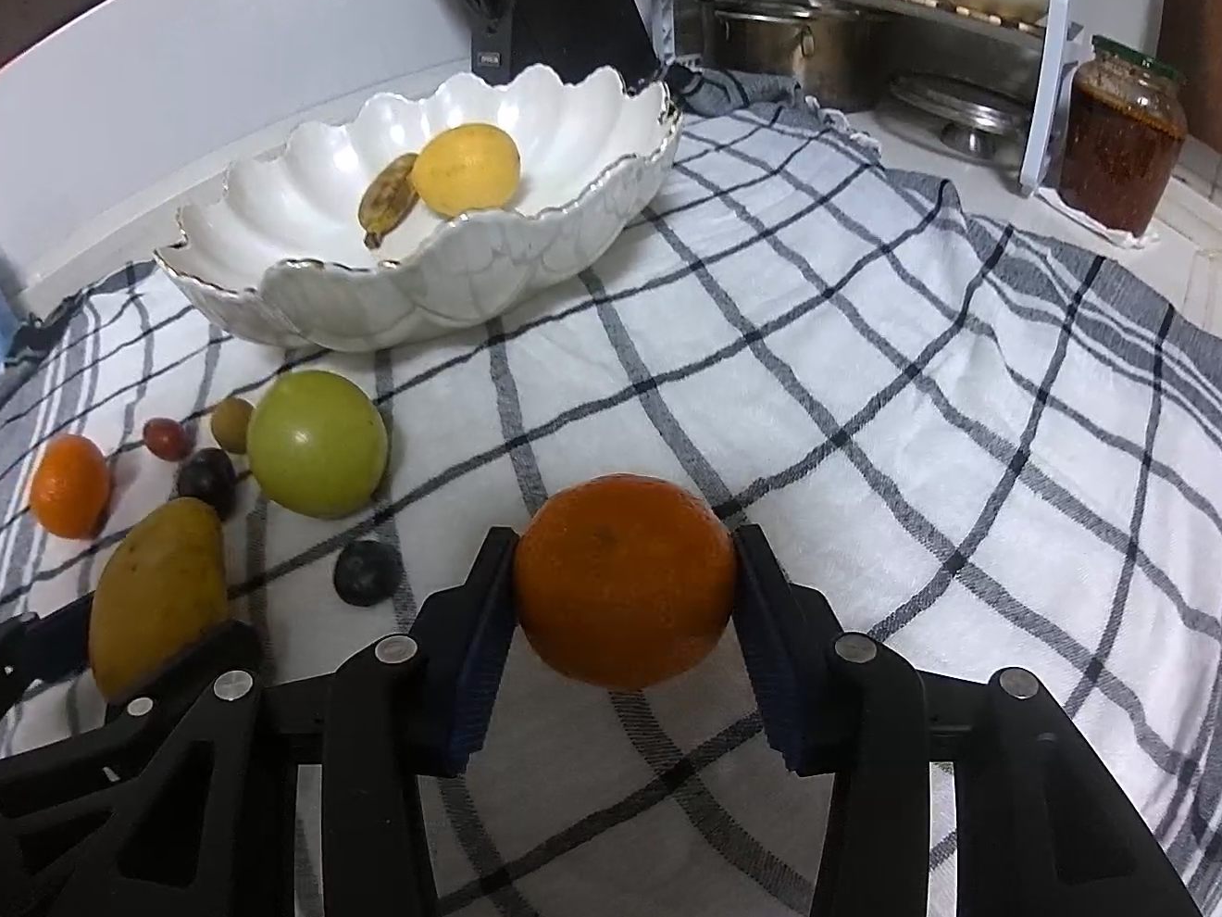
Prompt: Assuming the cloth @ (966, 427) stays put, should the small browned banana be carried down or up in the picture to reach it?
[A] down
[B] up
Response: A

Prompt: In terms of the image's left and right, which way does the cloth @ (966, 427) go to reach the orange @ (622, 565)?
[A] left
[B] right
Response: A

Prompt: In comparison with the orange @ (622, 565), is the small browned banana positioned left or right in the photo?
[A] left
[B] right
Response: A

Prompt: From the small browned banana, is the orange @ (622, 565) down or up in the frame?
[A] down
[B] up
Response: A

